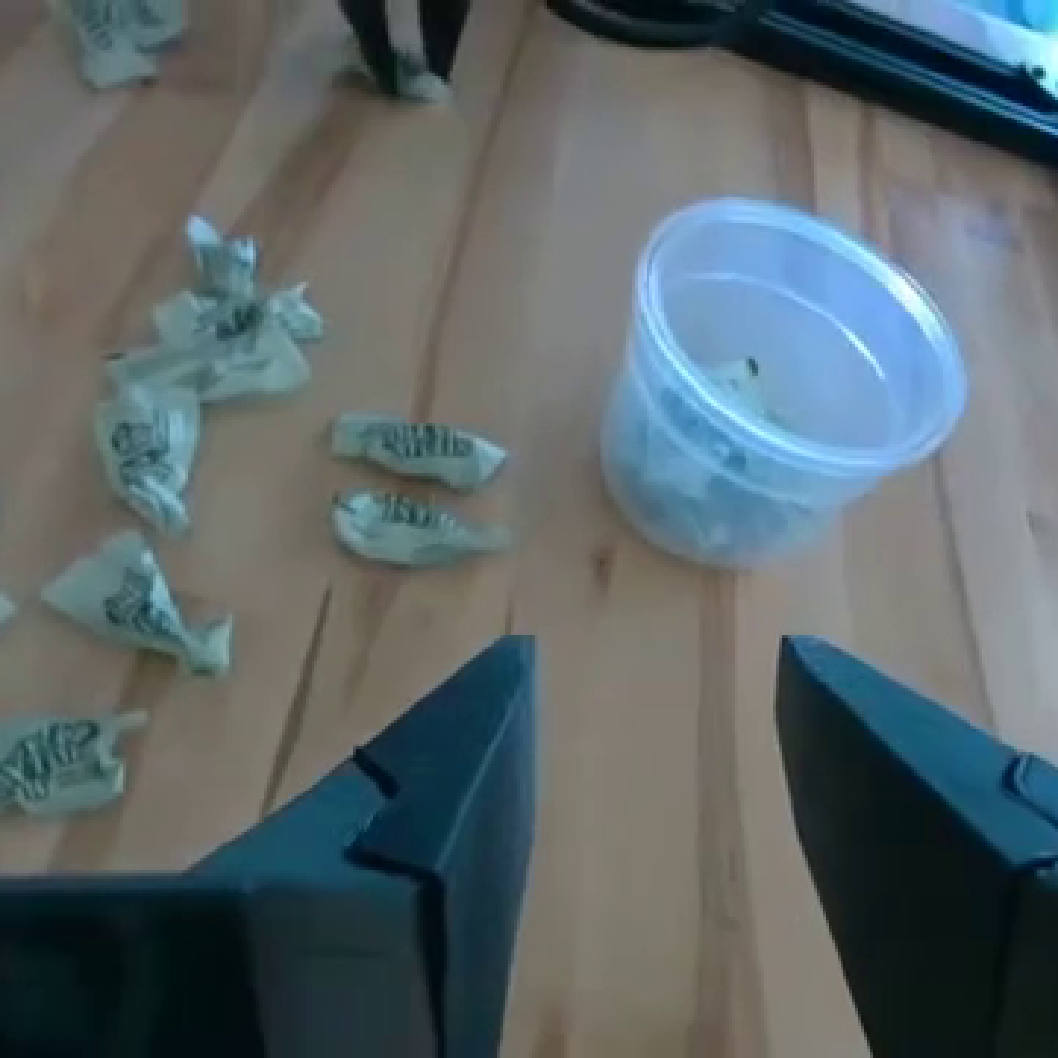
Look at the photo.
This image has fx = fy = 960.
### The translucent cup width?
A) 0.095 meters
B) 0.064 meters
A)

### Depth of the translucent cup from the viewer?
A) 0.343 meters
B) 0.495 meters
A)

